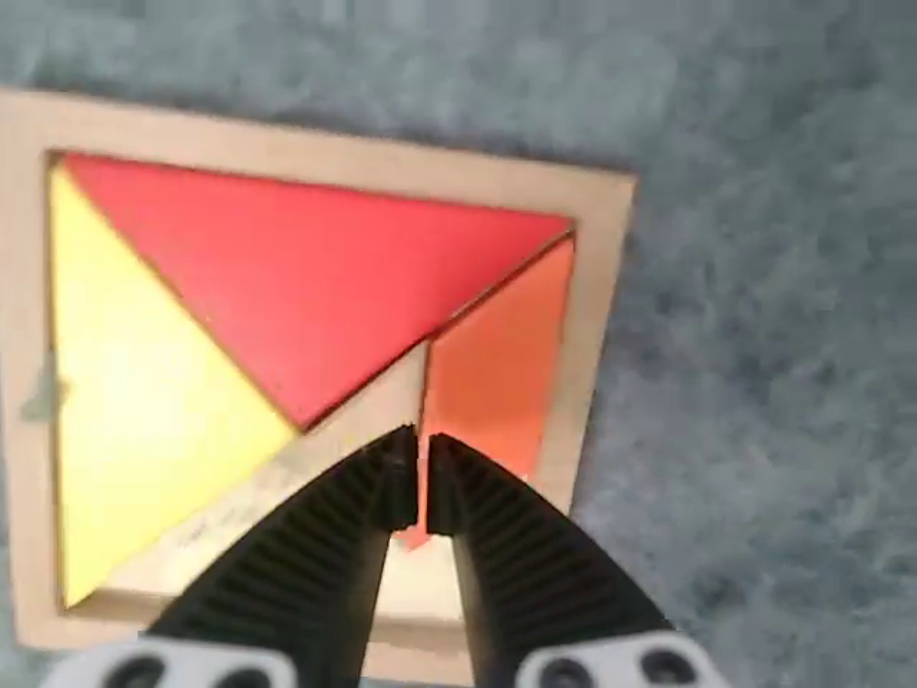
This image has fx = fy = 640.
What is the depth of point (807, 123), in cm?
13.0
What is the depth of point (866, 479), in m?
0.150
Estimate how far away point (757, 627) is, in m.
0.159
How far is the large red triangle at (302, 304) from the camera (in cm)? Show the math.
Real size ≈ 4.7 cm
Edge pixels: (288, 418), (318, 185)
Apparent size = √((318 - 288)² + (418 - 185)²) = 235 px
Depth = focal length × real size / apparent size = 640 × 4.7 / 235 = 12.8 cm
